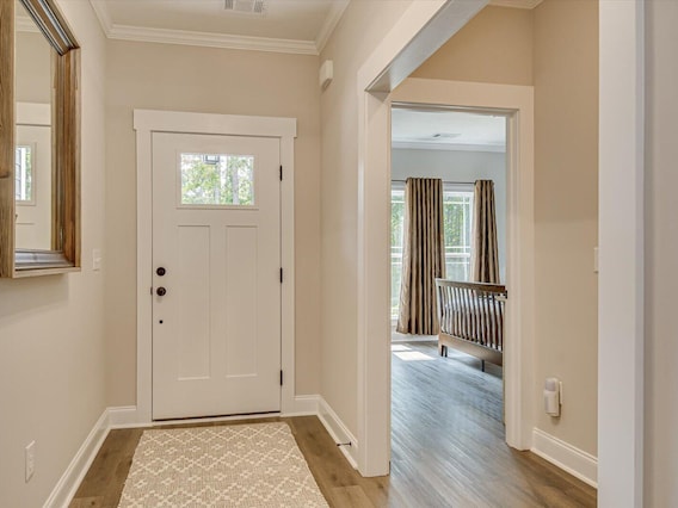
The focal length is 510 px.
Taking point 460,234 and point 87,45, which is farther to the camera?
point 460,234

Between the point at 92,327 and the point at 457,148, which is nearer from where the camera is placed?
the point at 92,327

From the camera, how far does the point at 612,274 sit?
106cm

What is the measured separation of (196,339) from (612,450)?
3.02m

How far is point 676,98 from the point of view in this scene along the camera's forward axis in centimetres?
95

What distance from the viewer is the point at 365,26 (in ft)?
9.00

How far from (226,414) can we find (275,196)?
161cm

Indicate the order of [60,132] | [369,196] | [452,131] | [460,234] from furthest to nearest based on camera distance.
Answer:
[460,234] > [452,131] > [369,196] > [60,132]

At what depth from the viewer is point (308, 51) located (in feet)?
12.5

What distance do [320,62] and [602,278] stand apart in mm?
3179

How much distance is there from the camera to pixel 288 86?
3810 mm

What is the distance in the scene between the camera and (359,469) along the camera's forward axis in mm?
2722

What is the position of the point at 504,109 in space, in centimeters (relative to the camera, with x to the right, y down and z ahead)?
(98, -86, 306)

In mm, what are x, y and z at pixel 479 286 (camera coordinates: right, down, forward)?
(1402, 328, 5147)

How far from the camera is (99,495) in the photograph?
2461 millimetres

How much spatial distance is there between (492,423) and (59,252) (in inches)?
114

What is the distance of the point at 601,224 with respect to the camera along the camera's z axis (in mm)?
1086

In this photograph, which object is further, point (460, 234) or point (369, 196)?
point (460, 234)

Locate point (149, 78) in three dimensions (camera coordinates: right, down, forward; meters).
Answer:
(-1.32, -1.23, 3.57)

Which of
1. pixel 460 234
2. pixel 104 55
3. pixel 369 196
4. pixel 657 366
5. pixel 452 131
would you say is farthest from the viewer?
pixel 460 234

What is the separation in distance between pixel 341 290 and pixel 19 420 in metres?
1.84

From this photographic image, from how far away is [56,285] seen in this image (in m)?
2.24

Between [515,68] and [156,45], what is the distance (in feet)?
7.89
